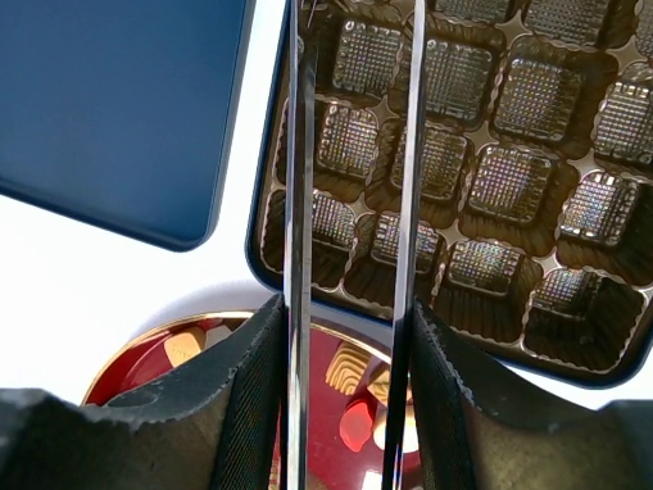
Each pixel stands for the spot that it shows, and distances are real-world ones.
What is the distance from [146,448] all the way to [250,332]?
6.6 centimetres

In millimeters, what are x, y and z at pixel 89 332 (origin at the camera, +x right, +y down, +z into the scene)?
(-163, 60, 353)

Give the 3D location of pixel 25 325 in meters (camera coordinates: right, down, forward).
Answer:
(-0.214, 0.057, 0.368)

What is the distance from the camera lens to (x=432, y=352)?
100mm

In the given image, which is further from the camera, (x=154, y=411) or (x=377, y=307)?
(x=377, y=307)

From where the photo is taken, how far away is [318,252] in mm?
267

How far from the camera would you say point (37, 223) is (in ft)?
1.119

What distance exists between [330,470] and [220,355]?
0.849 ft

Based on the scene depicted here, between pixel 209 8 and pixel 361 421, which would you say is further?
pixel 361 421

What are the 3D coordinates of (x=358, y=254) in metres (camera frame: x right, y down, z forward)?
(0.016, 0.005, 0.245)

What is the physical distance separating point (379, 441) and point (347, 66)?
0.697 ft

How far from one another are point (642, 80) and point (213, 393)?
0.227 meters

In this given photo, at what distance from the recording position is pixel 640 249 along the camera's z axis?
0.214m

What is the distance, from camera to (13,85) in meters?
0.318

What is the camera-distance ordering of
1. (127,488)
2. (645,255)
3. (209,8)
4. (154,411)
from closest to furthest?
(127,488)
(154,411)
(645,255)
(209,8)

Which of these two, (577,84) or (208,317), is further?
(208,317)

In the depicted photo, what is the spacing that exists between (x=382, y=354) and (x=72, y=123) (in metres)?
0.232

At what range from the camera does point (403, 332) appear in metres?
0.133

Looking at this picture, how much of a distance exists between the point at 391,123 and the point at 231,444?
0.169 m

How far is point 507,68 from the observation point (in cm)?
23.2

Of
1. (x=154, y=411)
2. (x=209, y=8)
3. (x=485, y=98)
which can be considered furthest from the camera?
(x=209, y=8)

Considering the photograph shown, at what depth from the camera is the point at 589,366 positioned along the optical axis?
216 millimetres

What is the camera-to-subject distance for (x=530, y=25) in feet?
0.743
